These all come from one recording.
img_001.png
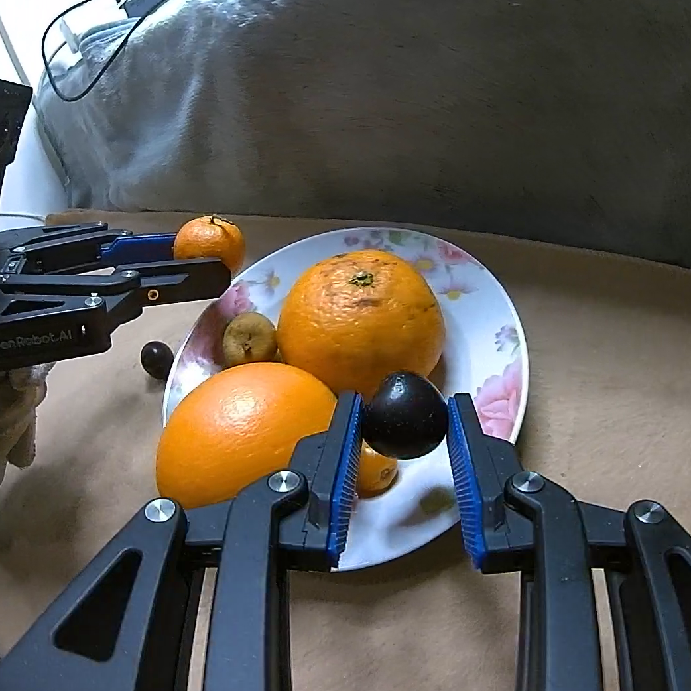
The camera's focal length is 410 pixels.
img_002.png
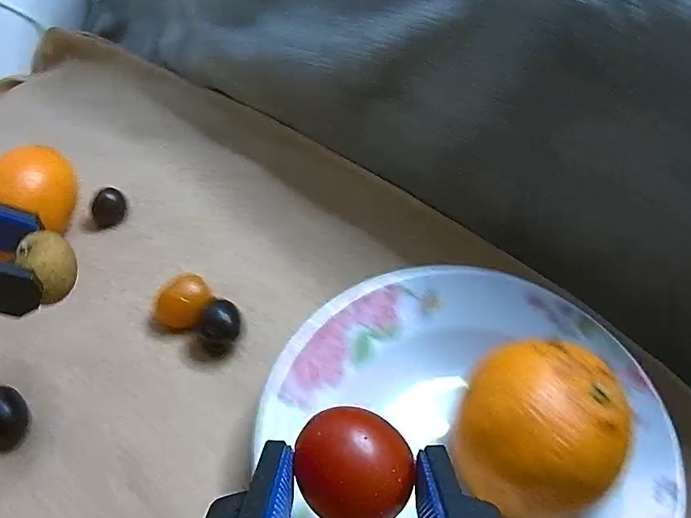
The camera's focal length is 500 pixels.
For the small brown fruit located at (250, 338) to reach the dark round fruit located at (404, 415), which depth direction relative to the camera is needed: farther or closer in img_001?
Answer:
closer
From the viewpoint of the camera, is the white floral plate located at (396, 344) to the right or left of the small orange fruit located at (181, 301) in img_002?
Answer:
right
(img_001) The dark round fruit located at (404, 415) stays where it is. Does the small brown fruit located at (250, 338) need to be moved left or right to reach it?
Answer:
right
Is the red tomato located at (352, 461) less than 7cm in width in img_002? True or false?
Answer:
true
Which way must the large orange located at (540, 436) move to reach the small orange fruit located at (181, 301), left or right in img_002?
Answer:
left
